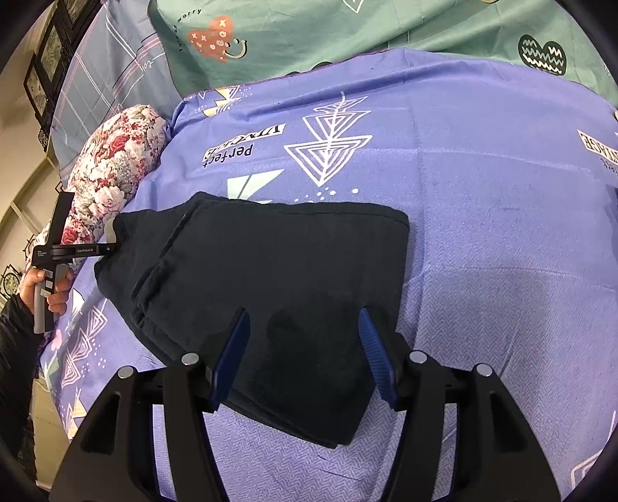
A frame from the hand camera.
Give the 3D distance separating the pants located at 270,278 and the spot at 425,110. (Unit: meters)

0.275 m.

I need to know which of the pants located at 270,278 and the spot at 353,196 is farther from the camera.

The spot at 353,196.

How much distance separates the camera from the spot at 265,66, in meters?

0.440 m.

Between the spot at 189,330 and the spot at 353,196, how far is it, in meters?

0.176 m.

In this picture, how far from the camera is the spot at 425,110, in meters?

0.232 m.

